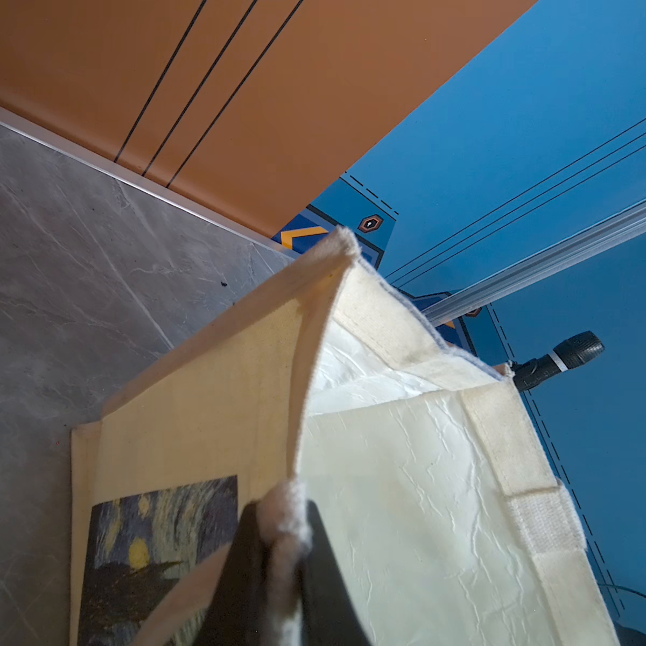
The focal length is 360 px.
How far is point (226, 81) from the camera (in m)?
0.42
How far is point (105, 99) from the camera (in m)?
0.41
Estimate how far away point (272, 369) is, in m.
0.12
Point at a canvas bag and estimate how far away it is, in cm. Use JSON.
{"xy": [463, 534], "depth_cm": 25.1}
